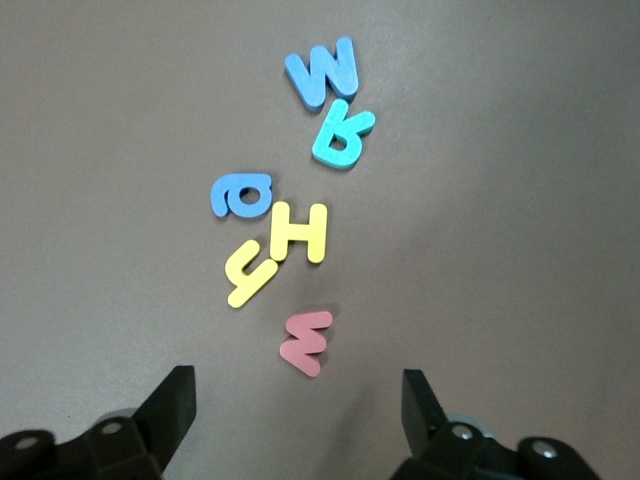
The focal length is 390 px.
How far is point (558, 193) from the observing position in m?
0.217

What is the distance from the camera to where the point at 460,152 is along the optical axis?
0.218 meters

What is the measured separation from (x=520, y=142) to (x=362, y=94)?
0.307 feet

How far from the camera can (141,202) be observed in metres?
0.216

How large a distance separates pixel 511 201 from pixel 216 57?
18.6cm

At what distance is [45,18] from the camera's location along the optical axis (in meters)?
0.218

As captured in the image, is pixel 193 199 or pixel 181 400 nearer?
pixel 181 400

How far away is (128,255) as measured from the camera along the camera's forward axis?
0.707ft

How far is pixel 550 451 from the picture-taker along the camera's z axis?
0.314ft

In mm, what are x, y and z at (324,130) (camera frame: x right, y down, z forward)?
(1, -61, 209)

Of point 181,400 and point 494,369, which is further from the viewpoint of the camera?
point 494,369

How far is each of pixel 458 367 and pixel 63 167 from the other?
0.248m

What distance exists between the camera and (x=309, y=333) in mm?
210

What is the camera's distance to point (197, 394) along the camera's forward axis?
0.214 meters

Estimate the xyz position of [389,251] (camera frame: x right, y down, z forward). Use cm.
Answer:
(3.7, 0.4, 21.6)

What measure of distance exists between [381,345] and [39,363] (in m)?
0.191

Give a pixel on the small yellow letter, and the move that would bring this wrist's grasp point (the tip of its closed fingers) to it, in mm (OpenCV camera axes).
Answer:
[249, 279], offset (-29, -43, 44)
